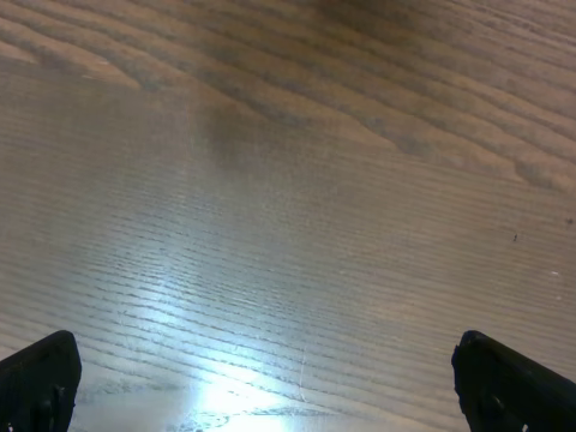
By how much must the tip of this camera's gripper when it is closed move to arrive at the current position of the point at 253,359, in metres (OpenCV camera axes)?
(-0.016, 0.061, 0.161)

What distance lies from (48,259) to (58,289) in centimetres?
2.0

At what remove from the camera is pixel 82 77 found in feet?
0.732

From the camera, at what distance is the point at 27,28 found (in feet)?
0.711

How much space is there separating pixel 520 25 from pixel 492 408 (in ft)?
0.812

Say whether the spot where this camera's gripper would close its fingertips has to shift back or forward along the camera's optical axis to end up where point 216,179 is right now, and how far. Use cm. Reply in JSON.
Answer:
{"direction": "forward", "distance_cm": 14.4}

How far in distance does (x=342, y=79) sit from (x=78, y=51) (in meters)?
0.158

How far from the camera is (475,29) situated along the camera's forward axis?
0.244 meters

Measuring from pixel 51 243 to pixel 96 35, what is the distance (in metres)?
0.129

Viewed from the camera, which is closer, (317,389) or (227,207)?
(227,207)

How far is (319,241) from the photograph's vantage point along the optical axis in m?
0.251

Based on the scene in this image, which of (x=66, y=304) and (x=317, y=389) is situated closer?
(x=66, y=304)

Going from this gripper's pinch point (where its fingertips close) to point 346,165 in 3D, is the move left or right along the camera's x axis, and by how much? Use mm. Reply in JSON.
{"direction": "right", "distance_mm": 43}

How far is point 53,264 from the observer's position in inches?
9.25

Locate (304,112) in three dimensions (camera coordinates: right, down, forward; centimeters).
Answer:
(0.9, -6.3, 24.0)

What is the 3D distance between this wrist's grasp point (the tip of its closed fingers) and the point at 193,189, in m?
0.161

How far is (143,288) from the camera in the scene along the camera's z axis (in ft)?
0.796

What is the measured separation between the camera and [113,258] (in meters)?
0.238

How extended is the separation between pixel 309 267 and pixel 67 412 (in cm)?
17.8

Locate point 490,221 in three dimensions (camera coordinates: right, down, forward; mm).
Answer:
(131, 4, 261)

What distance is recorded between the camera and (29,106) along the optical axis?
222 mm

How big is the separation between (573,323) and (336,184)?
19.1cm

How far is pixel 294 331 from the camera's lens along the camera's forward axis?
0.257 meters

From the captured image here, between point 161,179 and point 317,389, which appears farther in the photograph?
point 317,389

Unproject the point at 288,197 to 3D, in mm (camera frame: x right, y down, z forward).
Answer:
(0, -12, 245)
